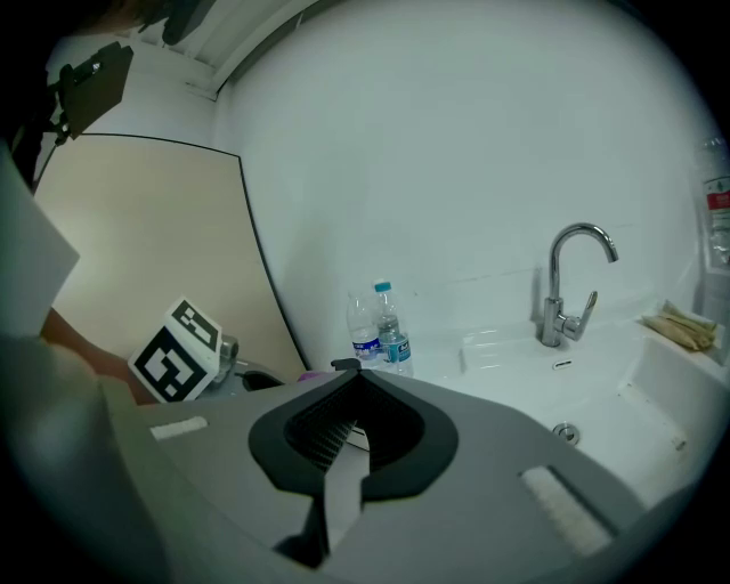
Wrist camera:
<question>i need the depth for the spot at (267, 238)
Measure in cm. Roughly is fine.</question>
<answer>64 cm.</answer>
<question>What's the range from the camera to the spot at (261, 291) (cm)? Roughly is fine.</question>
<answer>61 cm.</answer>
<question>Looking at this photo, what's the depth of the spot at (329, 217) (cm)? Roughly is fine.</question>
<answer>52 cm.</answer>
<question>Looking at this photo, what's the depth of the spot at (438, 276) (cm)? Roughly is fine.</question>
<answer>43 cm.</answer>
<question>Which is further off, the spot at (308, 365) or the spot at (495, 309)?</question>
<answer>The spot at (308, 365).</answer>
